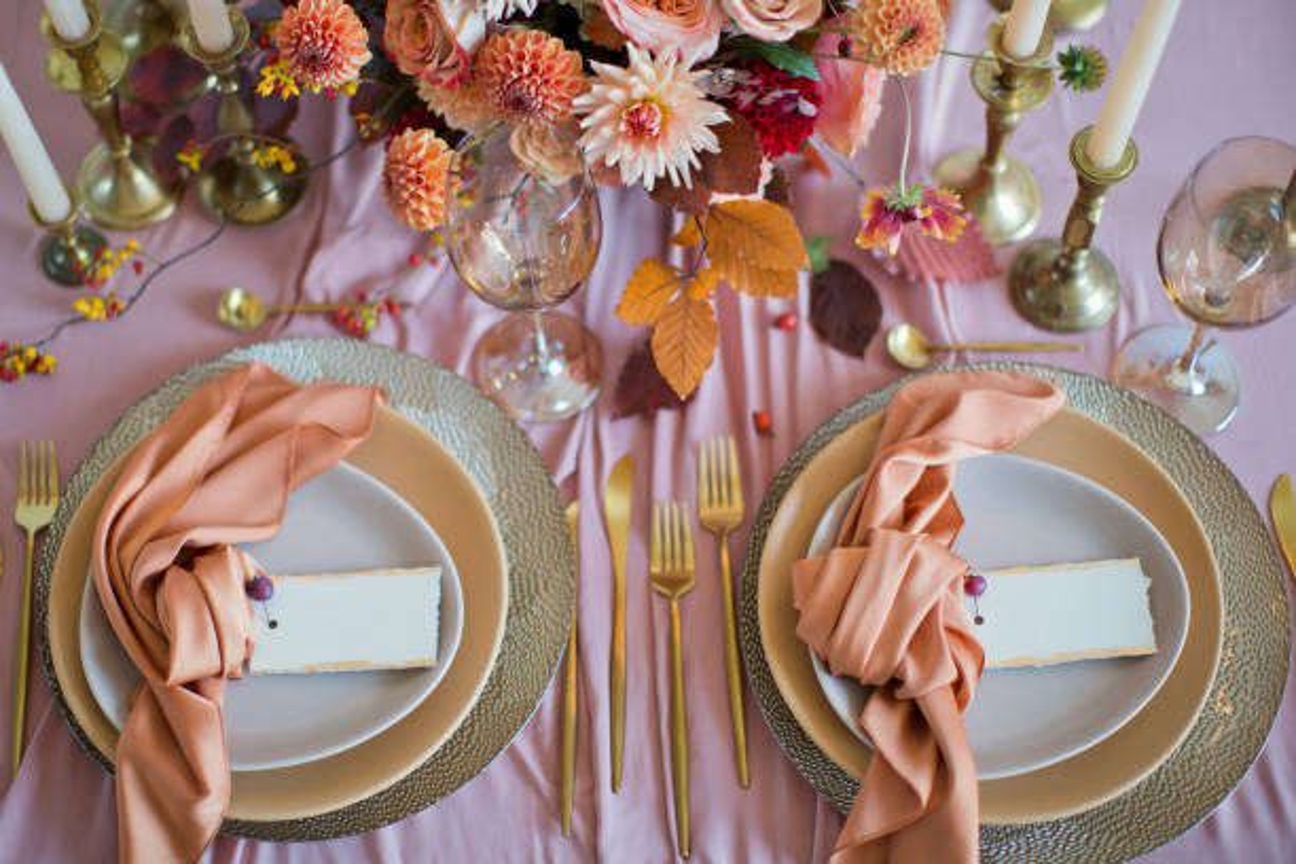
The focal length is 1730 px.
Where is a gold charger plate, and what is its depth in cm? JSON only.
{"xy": [1138, 742], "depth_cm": 97.9}
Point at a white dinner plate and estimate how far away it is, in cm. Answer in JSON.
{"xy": [314, 699], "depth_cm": 100.9}
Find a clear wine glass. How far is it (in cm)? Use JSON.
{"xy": [528, 263], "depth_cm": 104.0}
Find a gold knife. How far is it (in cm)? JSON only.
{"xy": [617, 538], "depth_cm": 109.1}
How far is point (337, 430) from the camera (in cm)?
104.0
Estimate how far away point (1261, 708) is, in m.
0.992
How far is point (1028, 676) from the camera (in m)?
1.004
